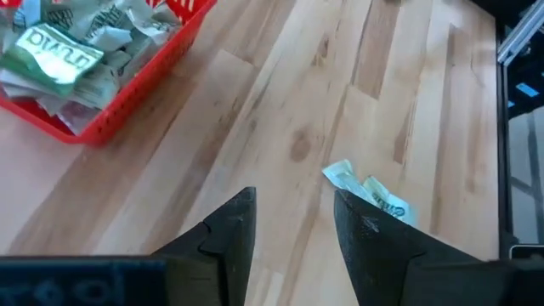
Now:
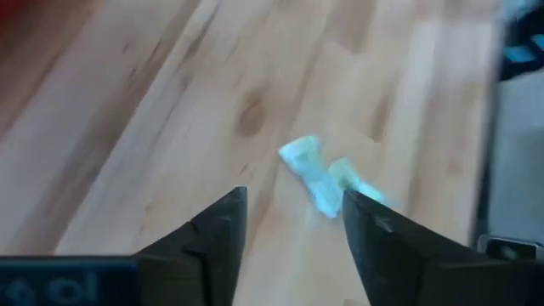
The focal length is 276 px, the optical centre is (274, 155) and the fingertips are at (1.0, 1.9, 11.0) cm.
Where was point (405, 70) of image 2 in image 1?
[419, 108]
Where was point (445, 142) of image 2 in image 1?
[463, 165]
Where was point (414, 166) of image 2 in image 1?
[435, 183]
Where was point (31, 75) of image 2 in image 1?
[163, 123]
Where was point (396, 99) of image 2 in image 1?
[413, 131]
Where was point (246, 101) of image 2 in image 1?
[294, 137]
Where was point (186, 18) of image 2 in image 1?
[251, 83]
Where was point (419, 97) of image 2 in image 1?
[434, 130]
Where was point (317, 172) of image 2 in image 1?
[354, 187]
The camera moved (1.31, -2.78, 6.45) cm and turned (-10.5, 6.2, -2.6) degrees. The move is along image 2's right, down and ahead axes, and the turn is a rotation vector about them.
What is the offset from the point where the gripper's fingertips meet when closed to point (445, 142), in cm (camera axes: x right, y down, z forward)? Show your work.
Match in image 1: (463, 165)
Lens distortion: small
With the camera's turn undone = (463, 165) rotated by (10.5, -6.2, 2.6) degrees = (424, 123)
Disparity in x = 424 − 445 = -21 px
Pixels from centre = 424 − 274 = 150 px
Depth = (focal length × move right − pixels from centre × move ahead) ÷ disparity = (276 × 1.31 − 150 × 6.45) ÷ (-21) = (361.56 − 967.5) ÷ (-21) = -605.94 ÷ (-21) = 28.9 cm
Right of the camera ≈ 18.2 cm
Down from the camera ≈ -1.4 cm
Offset = (right, down, depth) − fingertips = (18.2, -1.4, 28.9) − (1.0, 1.9, 11.0) = (17.2, -3.3, 17.9) cm
Between the fingers? no
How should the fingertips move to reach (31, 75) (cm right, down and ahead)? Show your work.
Match in image 1: (163, 123)
Lens distortion: small
With the camera's turn undone = (163, 123) rotated by (10.5, -6.2, 2.6) degrees = (124, 60)
Disparity in x = 124 − 31 = 93 px
Pixels from centre = 124 − 274 = -150 px
Depth = (focal length × move right − pixels from centre × move ahead) ÷ disparity = (276 × 1.31 − (-150) × 6.45) ÷ 93 = (361.56 − (-967.5)) ÷ 93 = 1329.06 ÷ 93 = 14.3 cm
Right of the camera = (x − centre x) × depth ÷ focal length = (31 − 274) × 14.3 ÷ 276 = -12.6 cm
Down from the camera = (y − centre y) × depth ÷ focal length = (75 − 155) × 14.3 ÷ 276 = -4.1 cm
Offset = (right, down, depth) − fingertips = (-12.6, -4.1, 14.3) − (1.0, 1.9, 11.0) = (-13.6, -6.0, 3.3) cm
Between the fingers? no
